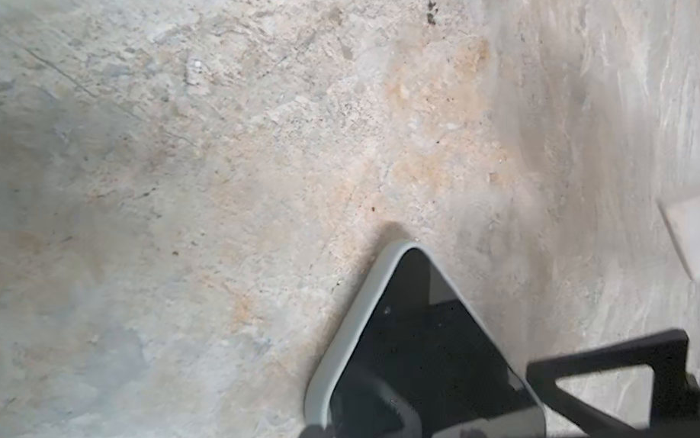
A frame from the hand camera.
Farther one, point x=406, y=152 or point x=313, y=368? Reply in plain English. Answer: That's point x=406, y=152.
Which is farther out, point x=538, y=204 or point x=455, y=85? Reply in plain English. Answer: Point x=538, y=204.
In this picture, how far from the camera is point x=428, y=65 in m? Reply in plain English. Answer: Point x=428, y=65 sits about 0.22 meters away.
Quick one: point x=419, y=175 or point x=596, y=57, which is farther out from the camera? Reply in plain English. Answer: Farther: point x=596, y=57
